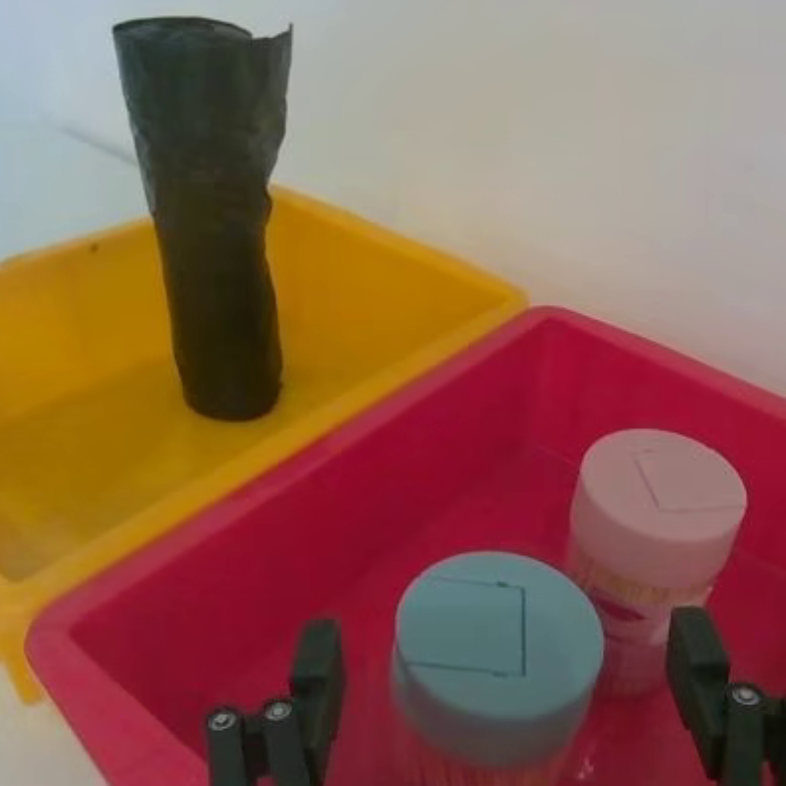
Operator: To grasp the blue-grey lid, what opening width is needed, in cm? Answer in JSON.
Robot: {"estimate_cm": 4.7}
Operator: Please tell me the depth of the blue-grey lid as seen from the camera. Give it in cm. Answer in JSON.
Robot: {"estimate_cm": 18.2}
